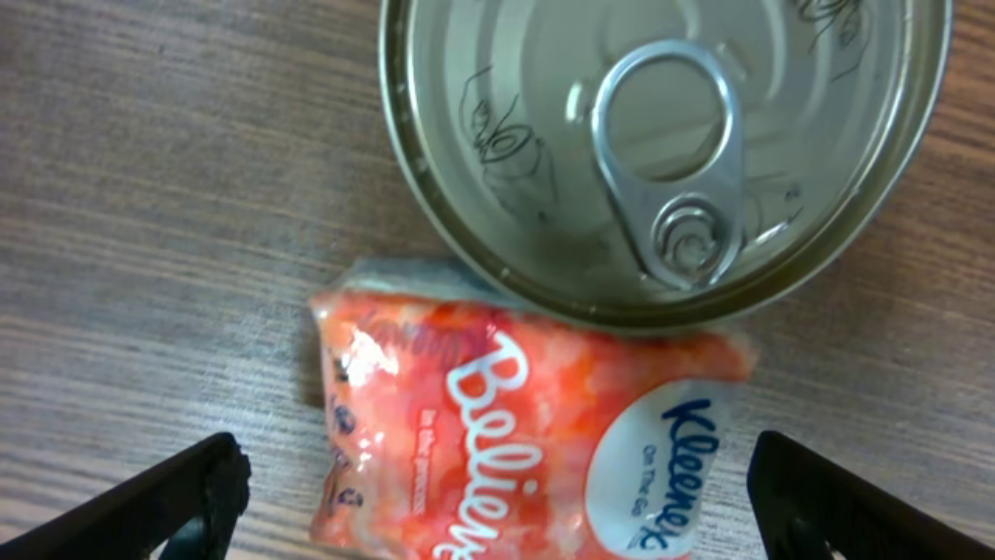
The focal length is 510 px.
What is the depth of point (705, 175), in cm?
7.2
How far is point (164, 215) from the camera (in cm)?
10.3
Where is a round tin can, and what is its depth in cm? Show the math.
Position in the image: (661, 148)
Endpoints: (401, 167), (904, 167)
Span in the image = 904 - 401 = 503 px
Actual span ~ 7.1 cm
Distance from the camera = focal length * actual span / span in the image = 510 * 7.1 / 503 = 7.2 cm
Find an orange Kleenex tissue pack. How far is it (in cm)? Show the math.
Position in the image: (529, 428)
Endpoints: (325, 412), (725, 412)
Span in the image = 725 - 325 = 400 px
Actual span ~ 6.2 cm
Distance from the camera = focal length * actual span / span in the image = 510 * 6.2 / 400 = 7.9 cm
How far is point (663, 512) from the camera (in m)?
0.082
